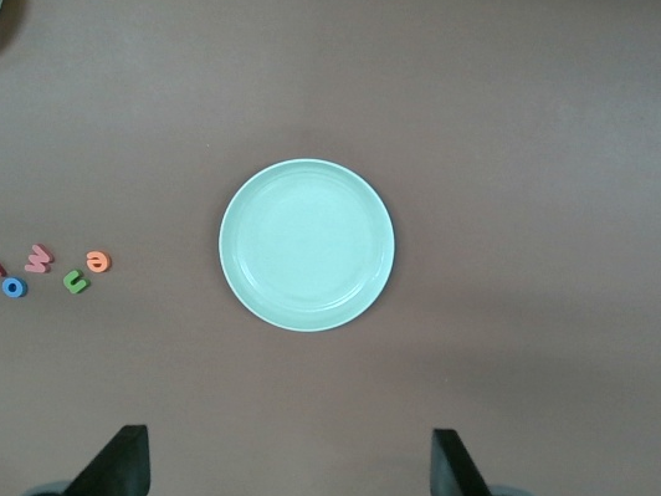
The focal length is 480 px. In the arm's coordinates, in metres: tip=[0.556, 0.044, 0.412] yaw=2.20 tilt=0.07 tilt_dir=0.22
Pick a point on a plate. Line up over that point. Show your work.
Plate: at (307, 238)
Going straight down, the gripper lands at: (323, 251)
Gap right in the picture ≈ -0.018 m
Gap up in the picture ≈ 0.016 m
Picture right, in the arm's axes = (cos(yaw), sin(yaw)) = (cos(2.20), sin(2.20)) = (-0.589, 0.808)
Picture up, in the arm's axes = (-sin(yaw), cos(yaw)) = (-0.808, -0.589)
Move = gap right * picture right + gap up * picture up = -0.018 * (-0.589, 0.808) + 0.016 * (-0.808, -0.589) = (-0.002, -0.024) m
New position = tip + move = (0.556, 0.044) + (-0.002, -0.024) = (0.554, 0.020) m
Distance to move = sqrt((-0.002)^2 + (-0.024)^2) = 0.024 m
Lined up already (within 0.02 m)? 0.024 >= 0.02, so no
